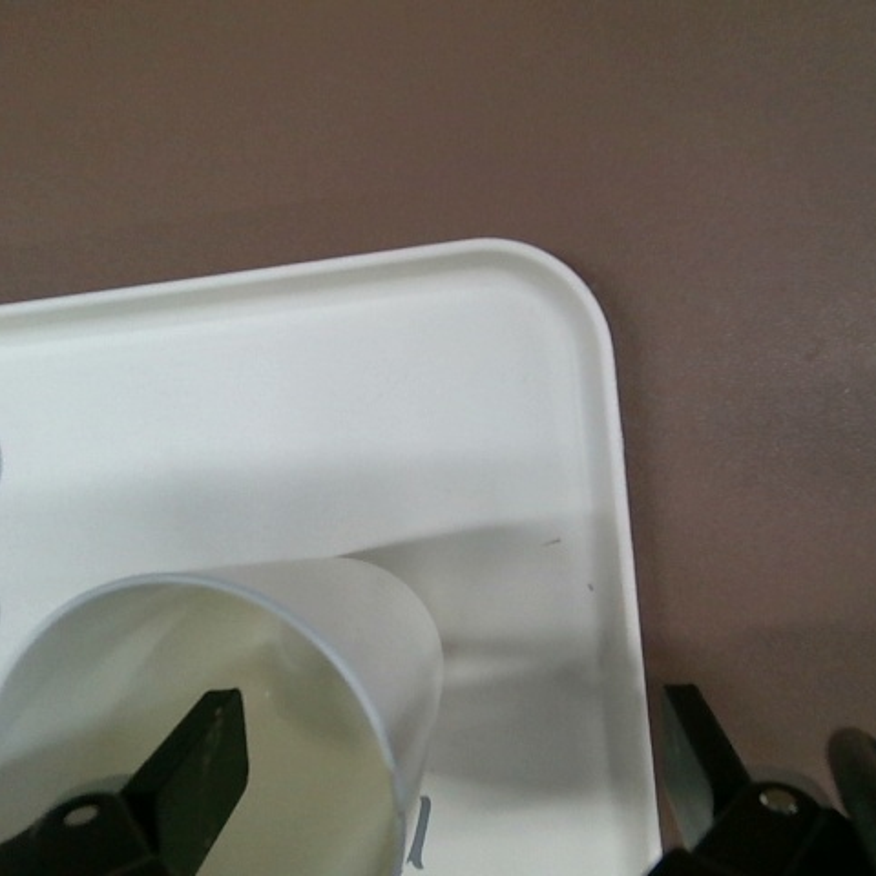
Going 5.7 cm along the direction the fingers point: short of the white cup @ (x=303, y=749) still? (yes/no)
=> No.
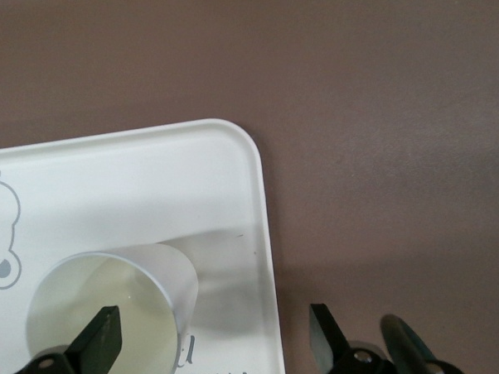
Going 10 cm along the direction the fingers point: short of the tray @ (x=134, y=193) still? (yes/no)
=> No.
